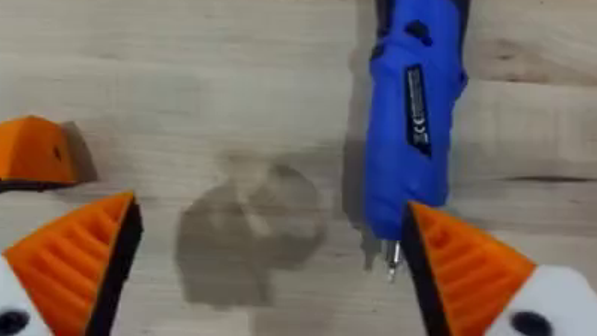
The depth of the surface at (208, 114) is 340 millimeters.
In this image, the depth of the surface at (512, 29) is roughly 352 millimeters.
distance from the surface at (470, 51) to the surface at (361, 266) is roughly 150 millimeters
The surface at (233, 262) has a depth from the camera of 337 millimeters.
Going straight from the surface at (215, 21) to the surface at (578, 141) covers 237 millimeters.
